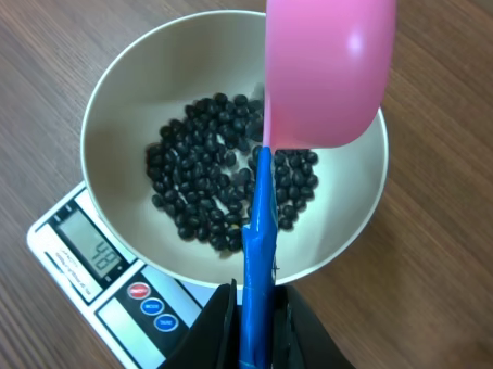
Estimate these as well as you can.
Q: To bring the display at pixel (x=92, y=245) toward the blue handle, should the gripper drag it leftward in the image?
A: no
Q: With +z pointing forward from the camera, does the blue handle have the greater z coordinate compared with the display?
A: no
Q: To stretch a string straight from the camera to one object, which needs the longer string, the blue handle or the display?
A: the display
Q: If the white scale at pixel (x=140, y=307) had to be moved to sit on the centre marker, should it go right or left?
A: right
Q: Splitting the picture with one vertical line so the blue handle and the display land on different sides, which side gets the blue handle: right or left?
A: right
